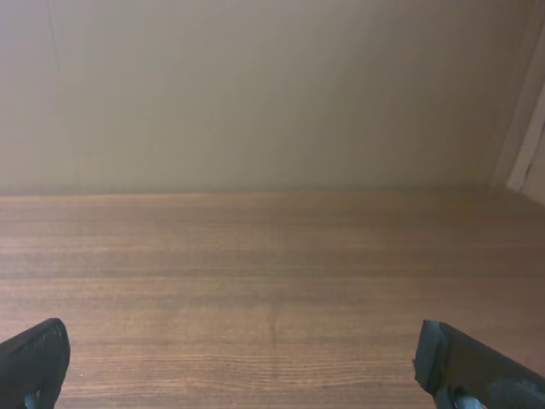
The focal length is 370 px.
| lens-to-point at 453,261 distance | 46.9 cm |
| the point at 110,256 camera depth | 44.1 cm |
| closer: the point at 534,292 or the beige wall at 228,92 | the point at 534,292 |
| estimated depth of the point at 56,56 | 51.3 cm |
